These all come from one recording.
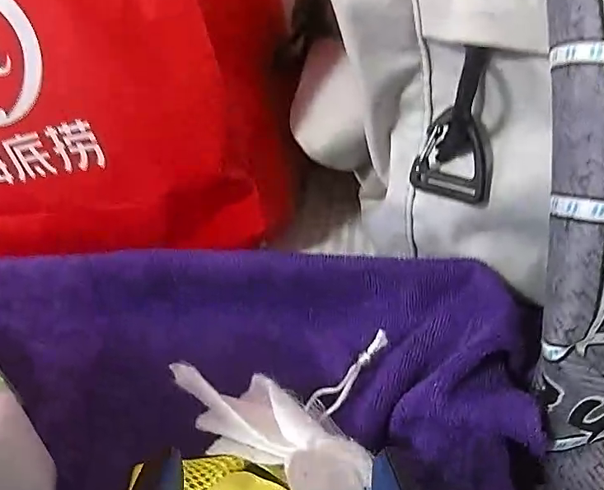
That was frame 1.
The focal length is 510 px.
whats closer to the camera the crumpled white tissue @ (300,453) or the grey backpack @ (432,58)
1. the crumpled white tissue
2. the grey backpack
1
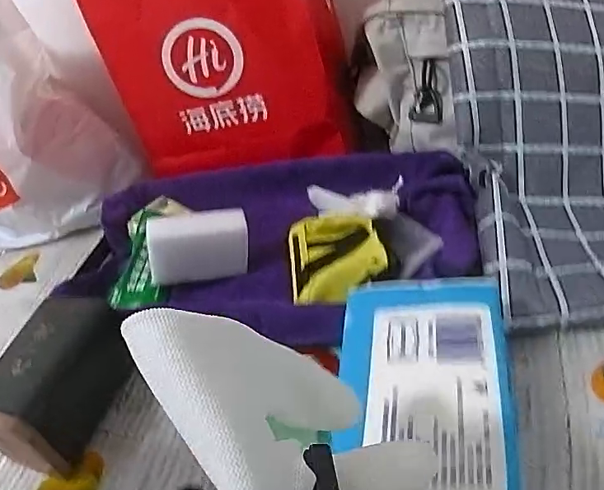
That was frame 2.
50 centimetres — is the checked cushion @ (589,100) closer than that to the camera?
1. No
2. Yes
2
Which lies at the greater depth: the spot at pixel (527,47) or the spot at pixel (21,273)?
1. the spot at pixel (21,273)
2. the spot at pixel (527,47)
1
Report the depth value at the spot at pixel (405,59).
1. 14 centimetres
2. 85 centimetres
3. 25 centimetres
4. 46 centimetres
4
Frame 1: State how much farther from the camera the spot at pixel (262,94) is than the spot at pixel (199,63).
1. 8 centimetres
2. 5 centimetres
2
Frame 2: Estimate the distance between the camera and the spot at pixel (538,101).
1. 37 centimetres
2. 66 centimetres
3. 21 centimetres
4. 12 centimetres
1
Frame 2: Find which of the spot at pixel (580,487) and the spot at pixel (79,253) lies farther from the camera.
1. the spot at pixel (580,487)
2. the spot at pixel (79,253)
2
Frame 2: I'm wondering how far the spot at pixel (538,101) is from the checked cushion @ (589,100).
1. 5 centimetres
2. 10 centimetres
1
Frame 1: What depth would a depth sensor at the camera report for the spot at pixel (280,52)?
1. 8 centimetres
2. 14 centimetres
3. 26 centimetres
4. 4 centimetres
3
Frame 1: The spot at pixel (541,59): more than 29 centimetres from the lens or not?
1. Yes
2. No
2
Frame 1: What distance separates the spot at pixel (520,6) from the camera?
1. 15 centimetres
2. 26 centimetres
1
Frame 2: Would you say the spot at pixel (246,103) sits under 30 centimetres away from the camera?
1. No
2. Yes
1
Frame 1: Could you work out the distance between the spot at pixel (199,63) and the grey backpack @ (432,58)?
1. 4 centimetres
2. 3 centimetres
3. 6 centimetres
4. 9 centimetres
4
